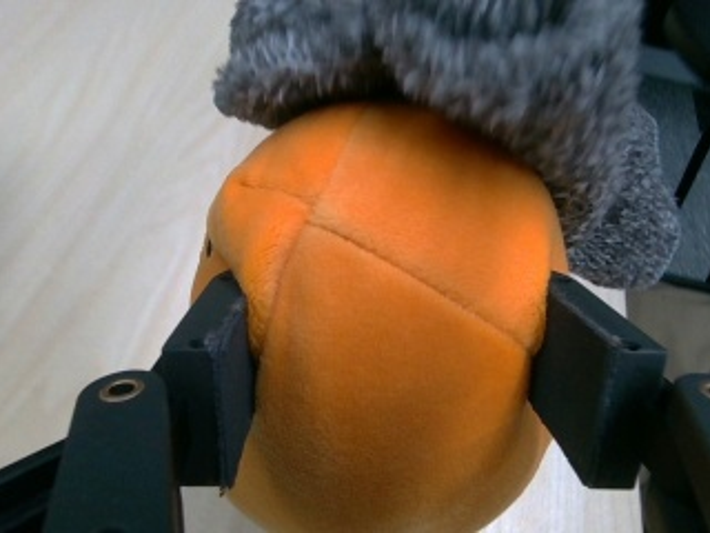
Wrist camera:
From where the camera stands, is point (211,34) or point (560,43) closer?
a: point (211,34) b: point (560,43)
b
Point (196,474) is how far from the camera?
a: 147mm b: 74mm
b
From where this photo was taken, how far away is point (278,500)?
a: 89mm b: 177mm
a
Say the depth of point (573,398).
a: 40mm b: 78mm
b
